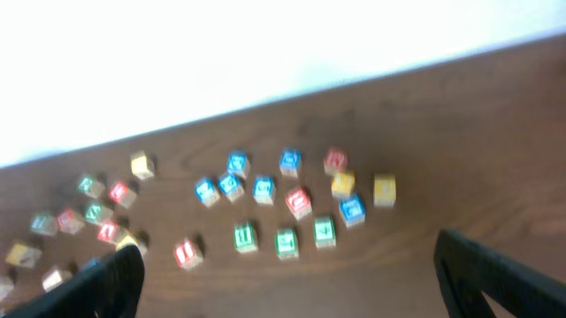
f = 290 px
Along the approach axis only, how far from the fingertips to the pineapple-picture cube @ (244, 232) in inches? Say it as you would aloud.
Eleven inches
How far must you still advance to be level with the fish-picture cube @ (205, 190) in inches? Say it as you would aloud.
Fourteen inches
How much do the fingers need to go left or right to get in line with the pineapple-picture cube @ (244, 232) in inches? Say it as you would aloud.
Two inches left
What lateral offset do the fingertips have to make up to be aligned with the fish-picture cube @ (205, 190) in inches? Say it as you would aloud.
Five inches left
